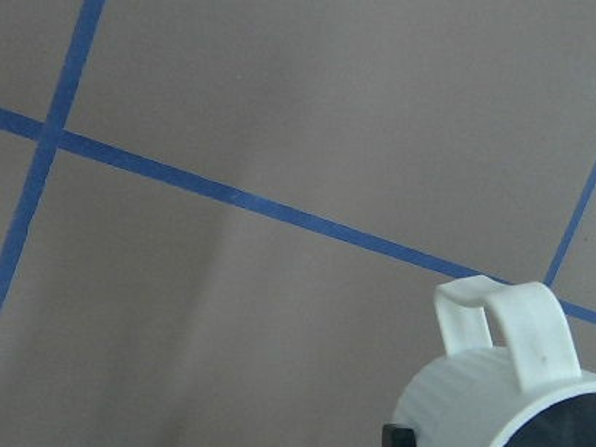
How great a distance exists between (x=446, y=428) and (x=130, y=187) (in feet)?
0.723

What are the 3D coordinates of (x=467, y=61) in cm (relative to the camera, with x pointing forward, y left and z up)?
(44.8, -10.9, 10.4)

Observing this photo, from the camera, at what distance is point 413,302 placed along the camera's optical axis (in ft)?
1.569

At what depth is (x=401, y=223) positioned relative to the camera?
0.455m

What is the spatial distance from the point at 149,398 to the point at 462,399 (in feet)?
0.788

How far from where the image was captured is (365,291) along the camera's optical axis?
0.455 meters

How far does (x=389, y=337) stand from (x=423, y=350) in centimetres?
3.5

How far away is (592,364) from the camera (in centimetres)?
59.4

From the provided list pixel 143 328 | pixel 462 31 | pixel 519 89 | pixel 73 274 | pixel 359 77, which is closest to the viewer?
pixel 73 274

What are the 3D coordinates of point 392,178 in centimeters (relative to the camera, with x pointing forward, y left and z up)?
(44.3, -6.1, 2.9)

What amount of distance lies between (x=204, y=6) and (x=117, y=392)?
22.1 centimetres

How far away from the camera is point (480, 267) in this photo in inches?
19.72

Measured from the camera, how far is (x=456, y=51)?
44.2cm

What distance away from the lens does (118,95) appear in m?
0.346

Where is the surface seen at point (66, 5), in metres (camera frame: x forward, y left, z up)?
(0.323, 0.112, 0.106)

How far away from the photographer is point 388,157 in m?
0.437

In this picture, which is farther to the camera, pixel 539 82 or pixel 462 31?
pixel 539 82

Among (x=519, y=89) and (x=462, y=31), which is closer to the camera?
(x=462, y=31)

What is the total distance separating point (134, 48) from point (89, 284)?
0.128 m

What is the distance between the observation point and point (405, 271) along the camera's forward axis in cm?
46.7

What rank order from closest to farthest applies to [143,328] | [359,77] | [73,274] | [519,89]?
[73,274] → [143,328] → [359,77] → [519,89]

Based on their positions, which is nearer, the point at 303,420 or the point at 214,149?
the point at 214,149

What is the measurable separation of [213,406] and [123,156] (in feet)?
0.553
